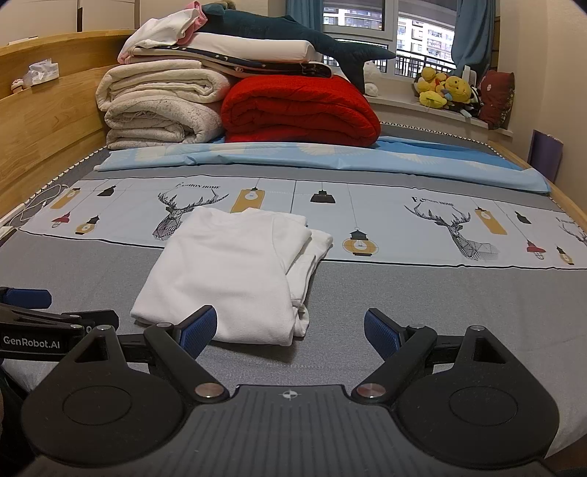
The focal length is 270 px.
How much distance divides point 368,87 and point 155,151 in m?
1.13

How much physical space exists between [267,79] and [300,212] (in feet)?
1.98

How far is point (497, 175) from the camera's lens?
781mm

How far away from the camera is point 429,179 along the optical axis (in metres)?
0.77

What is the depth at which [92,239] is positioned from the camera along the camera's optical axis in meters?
0.50

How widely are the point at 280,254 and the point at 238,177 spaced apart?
0.41 m

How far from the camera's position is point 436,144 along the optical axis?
1.06 meters

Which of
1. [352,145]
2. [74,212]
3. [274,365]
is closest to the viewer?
[274,365]

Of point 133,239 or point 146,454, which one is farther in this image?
point 133,239

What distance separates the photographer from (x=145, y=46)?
767 millimetres

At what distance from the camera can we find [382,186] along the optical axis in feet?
2.30

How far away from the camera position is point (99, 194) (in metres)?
0.67

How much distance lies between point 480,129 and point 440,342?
5.660ft

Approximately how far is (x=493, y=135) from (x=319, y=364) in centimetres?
170.3

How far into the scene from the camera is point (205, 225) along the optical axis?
471 mm

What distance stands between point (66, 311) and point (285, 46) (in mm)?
1047

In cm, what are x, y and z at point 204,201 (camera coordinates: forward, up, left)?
(61.9, 10.5, 20.2)

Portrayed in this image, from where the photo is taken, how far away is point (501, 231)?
0.55 metres

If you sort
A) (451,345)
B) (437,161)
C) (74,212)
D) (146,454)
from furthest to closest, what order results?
(437,161)
(74,212)
(451,345)
(146,454)

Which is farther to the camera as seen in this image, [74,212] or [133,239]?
[74,212]

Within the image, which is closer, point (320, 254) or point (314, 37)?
point (320, 254)

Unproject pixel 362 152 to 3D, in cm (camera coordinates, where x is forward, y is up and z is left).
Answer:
(86.5, 31.6, -24.2)

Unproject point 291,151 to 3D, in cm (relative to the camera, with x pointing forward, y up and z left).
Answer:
(85.5, 30.7, -0.3)
